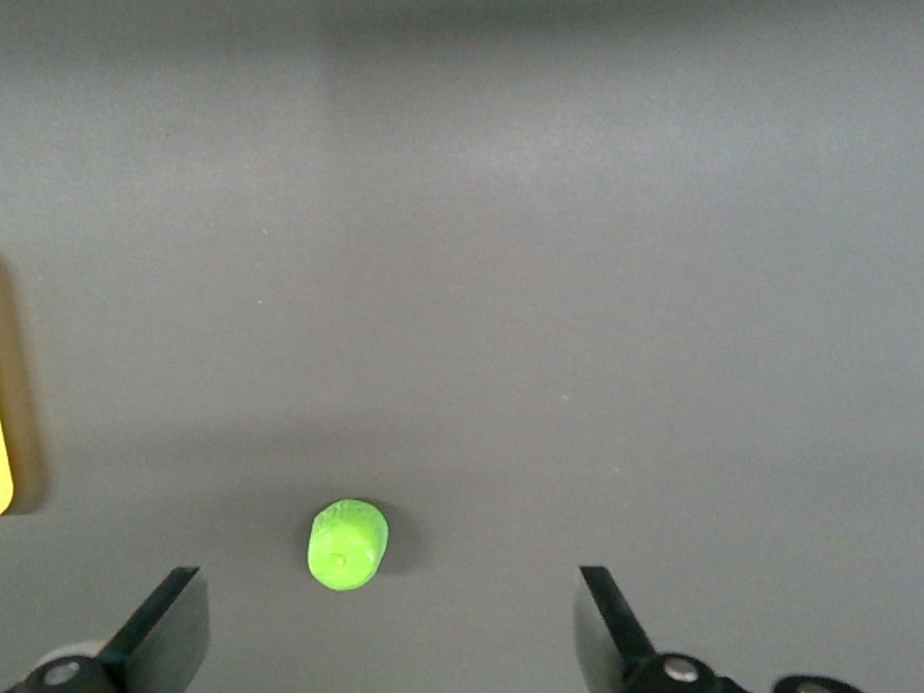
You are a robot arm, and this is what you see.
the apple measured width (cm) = 7
